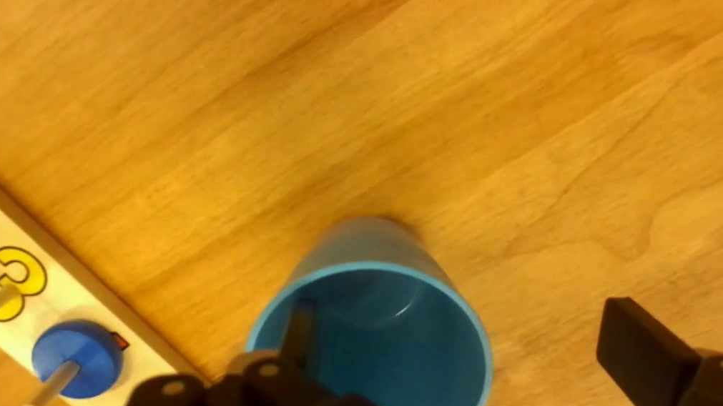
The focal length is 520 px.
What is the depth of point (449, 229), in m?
0.23
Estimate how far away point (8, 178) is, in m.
0.23
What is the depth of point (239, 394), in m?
0.11
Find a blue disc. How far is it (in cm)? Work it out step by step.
Position in the image: (76, 359)
Opposite edges: (39, 336), (117, 381)
Size in the image = √((117 - 39)² + (381 - 336)²) = 90 px
True size ≈ 3.8 cm
Distance from the camera = focal length · true size / size in the image = 520 · 3.8 / 90 = 22.0 cm
